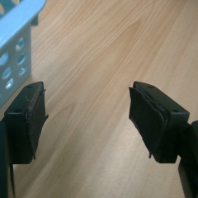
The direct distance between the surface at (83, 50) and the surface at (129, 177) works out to 13 cm.
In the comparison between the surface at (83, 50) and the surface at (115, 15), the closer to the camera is the surface at (83, 50).
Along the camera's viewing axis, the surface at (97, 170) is 14 cm out.
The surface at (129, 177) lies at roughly 15 cm from the camera.
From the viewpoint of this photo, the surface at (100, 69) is 18 cm away.
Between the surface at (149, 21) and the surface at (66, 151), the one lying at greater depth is the surface at (149, 21).
